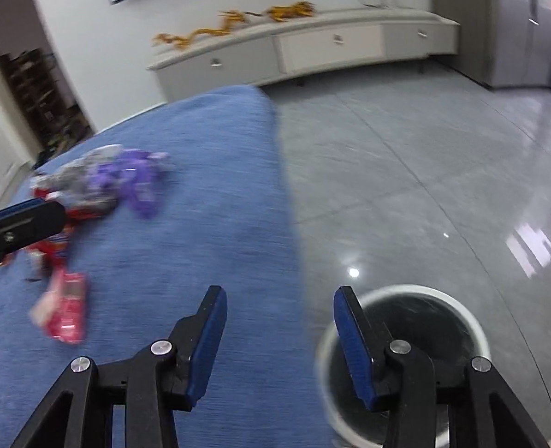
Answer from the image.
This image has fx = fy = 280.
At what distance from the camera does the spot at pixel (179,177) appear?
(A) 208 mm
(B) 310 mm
(B) 310 mm
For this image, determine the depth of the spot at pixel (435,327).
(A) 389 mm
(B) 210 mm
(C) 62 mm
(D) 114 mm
(A) 389 mm
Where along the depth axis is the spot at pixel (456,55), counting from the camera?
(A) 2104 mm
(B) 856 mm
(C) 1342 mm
(C) 1342 mm
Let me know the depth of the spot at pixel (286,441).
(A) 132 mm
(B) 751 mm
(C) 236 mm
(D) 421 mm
(A) 132 mm
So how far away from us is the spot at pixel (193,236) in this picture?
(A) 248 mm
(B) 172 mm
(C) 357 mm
(A) 248 mm
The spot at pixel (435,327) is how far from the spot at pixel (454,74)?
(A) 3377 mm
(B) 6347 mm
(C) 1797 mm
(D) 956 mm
(C) 1797 mm
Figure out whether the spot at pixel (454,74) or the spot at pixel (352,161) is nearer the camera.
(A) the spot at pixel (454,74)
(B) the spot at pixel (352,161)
(B) the spot at pixel (352,161)
